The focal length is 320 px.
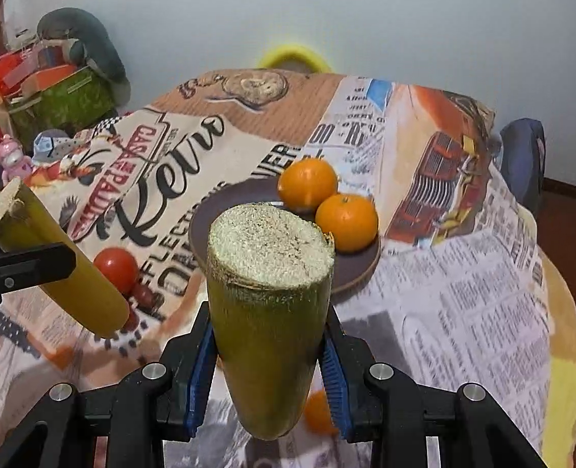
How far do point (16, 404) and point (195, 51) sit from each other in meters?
1.47

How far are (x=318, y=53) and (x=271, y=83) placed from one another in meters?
0.76

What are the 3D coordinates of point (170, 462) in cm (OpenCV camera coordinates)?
(-7.8, 16.0, 16.6)

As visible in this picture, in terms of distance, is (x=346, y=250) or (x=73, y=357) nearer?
(x=73, y=357)

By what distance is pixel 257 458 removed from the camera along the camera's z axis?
0.583ft

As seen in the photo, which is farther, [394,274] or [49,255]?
[394,274]

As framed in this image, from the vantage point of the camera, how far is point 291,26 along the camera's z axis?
43.36 inches

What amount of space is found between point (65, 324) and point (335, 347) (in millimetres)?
284

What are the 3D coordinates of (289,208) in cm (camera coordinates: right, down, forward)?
(0.2, -2.8, 34.9)

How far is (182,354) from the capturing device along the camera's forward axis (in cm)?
8.3

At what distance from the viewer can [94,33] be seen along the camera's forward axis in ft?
3.53

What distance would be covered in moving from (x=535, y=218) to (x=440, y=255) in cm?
120.8

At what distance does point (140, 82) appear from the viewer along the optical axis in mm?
1368

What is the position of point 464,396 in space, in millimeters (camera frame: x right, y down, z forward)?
(46, 41, 64)

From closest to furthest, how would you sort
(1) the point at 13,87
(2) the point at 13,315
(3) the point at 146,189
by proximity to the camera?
1. (2) the point at 13,315
2. (3) the point at 146,189
3. (1) the point at 13,87

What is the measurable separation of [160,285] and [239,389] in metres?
0.22

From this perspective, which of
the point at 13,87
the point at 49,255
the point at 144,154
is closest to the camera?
the point at 49,255

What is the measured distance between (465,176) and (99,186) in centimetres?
51.3

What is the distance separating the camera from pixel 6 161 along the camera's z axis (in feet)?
2.15

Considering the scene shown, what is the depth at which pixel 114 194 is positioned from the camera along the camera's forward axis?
1.278 ft

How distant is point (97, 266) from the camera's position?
26.1 cm

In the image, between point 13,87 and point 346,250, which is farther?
point 13,87

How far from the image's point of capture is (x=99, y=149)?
1.393 ft
